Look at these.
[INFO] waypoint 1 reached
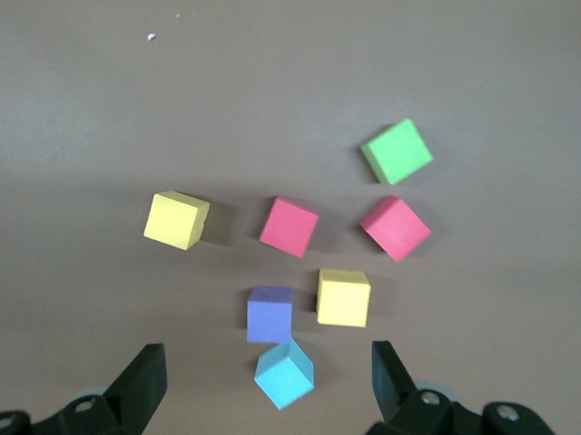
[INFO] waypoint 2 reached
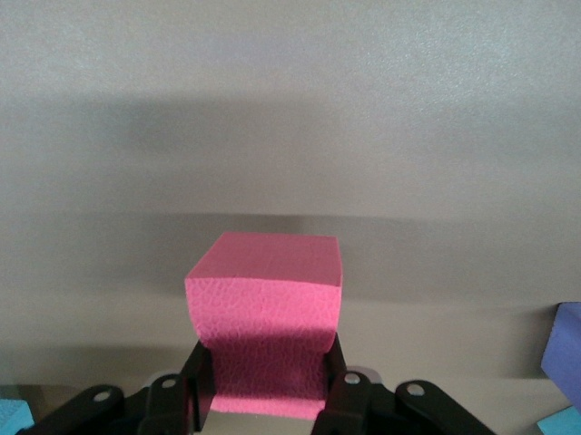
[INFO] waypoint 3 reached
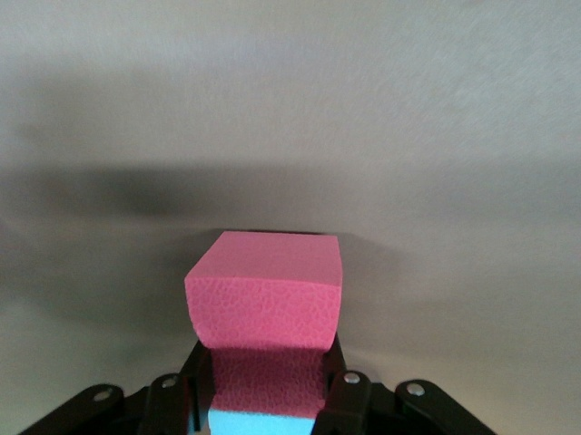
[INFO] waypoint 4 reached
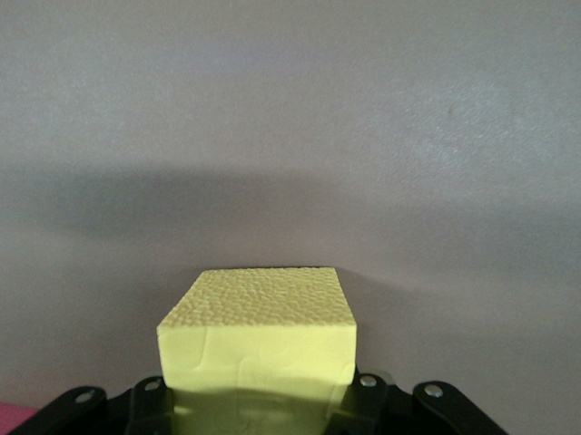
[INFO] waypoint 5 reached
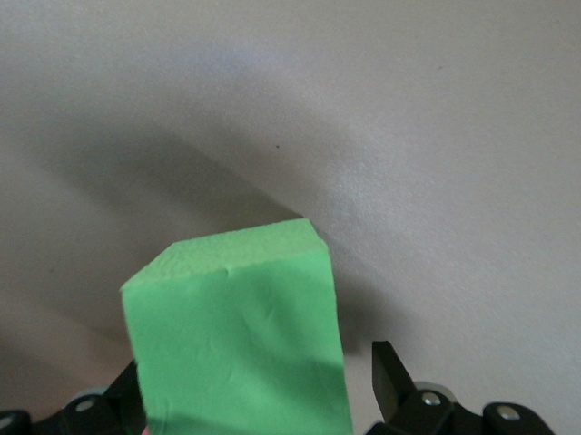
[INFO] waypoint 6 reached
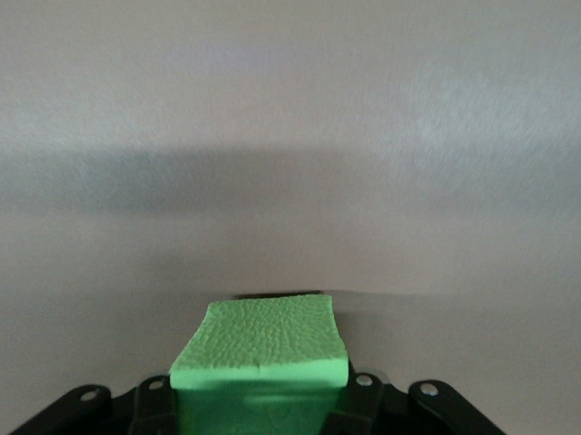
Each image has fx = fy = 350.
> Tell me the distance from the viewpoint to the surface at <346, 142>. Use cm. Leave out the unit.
15.7
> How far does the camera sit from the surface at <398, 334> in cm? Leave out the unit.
17.0
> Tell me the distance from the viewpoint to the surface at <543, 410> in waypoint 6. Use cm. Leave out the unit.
17.2
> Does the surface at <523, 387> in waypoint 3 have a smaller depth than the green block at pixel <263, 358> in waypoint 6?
no
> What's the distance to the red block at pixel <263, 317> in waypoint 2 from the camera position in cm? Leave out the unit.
12.7
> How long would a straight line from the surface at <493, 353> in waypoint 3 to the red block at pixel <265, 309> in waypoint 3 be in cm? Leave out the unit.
15.3
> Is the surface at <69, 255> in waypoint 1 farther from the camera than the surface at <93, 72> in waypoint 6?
yes
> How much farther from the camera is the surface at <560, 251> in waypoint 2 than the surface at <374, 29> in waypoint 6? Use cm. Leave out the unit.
8.5
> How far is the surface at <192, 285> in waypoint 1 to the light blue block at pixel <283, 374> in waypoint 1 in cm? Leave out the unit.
18.6
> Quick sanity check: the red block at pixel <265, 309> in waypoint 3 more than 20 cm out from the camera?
no
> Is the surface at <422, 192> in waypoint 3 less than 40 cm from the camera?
yes
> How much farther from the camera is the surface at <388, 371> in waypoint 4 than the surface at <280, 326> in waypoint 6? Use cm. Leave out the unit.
3.4
